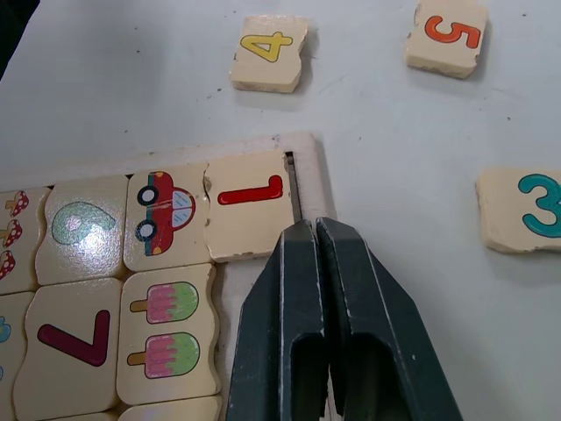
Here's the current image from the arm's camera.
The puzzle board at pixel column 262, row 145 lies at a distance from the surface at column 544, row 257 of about 96 mm.
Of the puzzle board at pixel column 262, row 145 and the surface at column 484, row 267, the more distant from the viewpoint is the puzzle board at pixel column 262, row 145.
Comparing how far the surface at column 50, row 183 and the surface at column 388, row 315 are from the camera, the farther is the surface at column 50, row 183.
